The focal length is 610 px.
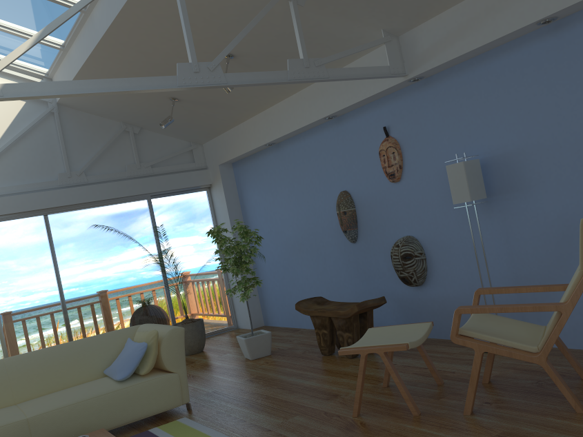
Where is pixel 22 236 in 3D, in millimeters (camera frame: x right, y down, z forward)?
(-3115, 211, 6986)

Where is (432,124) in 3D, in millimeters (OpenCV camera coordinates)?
(1158, -771, 5079)

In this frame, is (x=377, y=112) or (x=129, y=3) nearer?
(x=129, y=3)

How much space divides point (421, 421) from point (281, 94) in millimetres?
3858

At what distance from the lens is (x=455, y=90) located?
4.84 m

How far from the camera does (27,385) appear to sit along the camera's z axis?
4.56 metres

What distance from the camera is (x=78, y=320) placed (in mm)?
7208

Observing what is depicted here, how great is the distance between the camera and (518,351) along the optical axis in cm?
331

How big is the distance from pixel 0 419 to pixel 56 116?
431 cm

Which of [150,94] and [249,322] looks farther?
[249,322]

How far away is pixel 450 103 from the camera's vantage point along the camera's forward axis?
4890 millimetres

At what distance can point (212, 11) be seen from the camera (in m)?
4.90

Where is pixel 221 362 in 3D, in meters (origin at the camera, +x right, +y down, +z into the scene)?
(-0.72, 1.48, 6.23)

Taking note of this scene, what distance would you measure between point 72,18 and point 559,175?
4589 millimetres

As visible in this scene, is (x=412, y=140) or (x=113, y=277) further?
(x=113, y=277)

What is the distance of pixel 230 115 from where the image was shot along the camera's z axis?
7.10 m

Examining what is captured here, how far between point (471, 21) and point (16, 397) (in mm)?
4308

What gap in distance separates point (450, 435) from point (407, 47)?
303cm

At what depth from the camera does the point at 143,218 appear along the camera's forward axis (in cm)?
777

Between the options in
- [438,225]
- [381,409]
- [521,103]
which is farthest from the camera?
[438,225]

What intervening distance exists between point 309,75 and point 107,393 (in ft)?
8.84

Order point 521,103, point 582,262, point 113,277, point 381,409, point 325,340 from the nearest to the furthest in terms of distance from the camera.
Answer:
point 582,262
point 381,409
point 521,103
point 325,340
point 113,277

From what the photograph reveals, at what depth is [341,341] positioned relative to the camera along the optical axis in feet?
17.6
